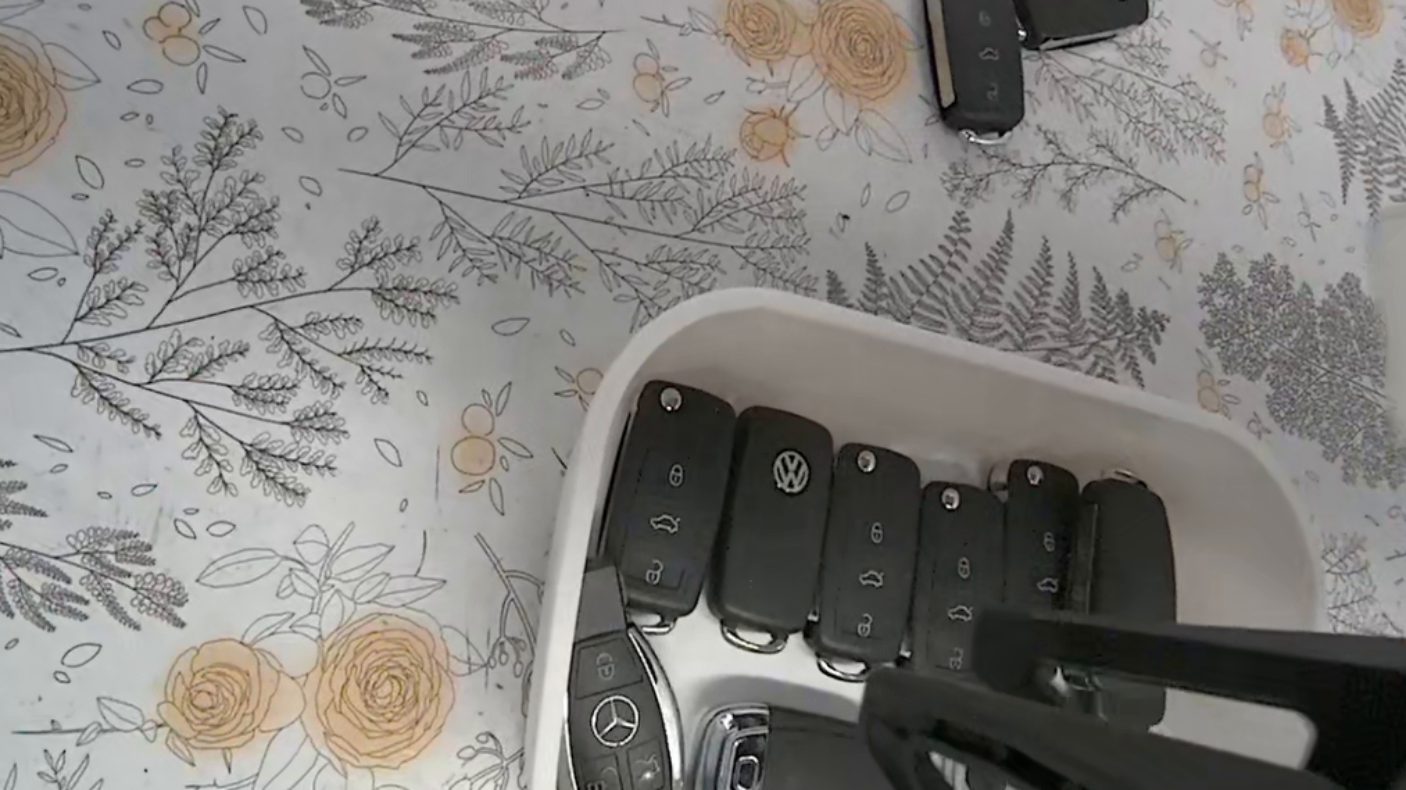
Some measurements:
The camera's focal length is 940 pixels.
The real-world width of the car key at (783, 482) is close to 3.3 cm.
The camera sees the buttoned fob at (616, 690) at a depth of 26.2 cm.
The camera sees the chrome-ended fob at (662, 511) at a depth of 27.6 cm.
